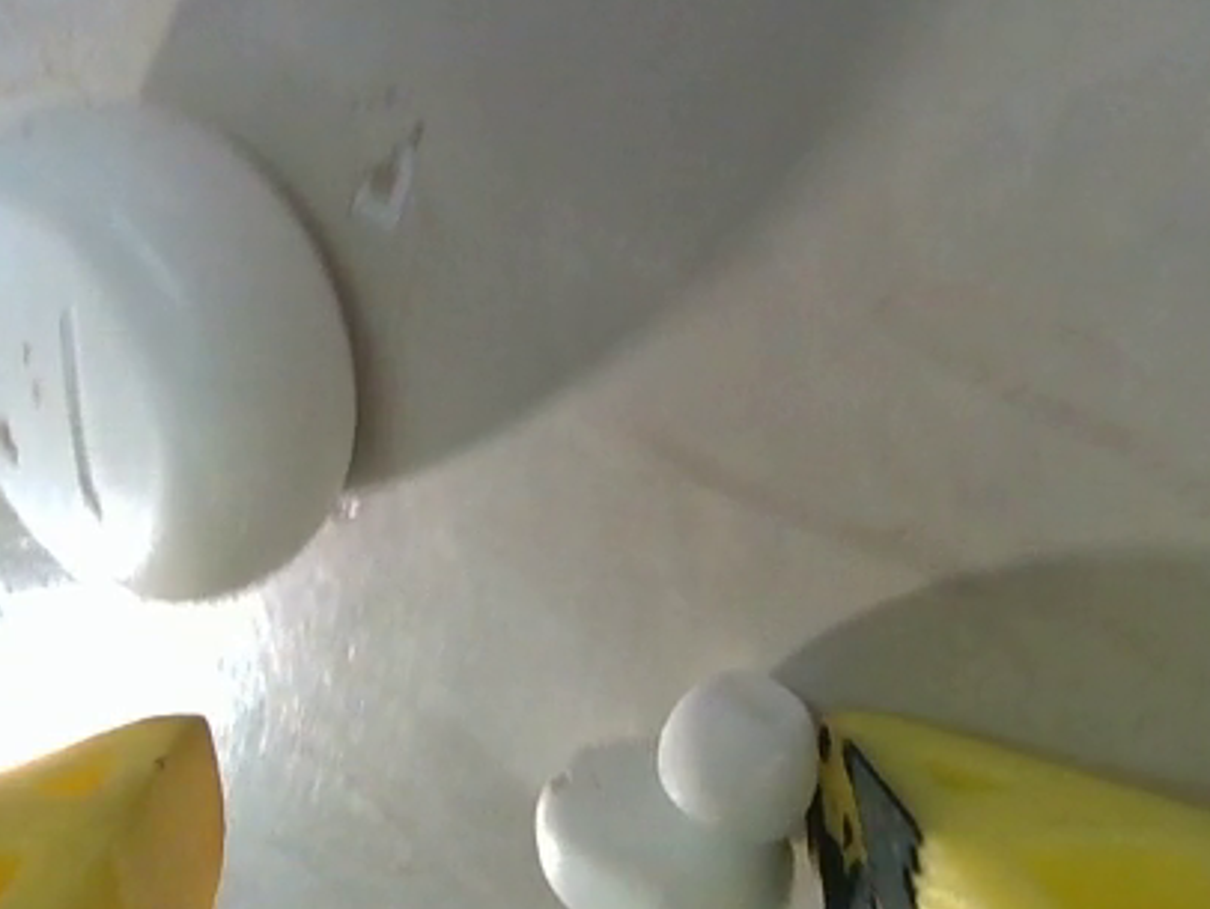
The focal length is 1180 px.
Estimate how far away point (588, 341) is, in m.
0.094
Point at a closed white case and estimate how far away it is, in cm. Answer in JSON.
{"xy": [144, 347], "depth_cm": 9.8}
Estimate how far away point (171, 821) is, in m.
0.080
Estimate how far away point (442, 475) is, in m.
0.109
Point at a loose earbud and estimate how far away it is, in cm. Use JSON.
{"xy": [666, 844], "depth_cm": 8.9}
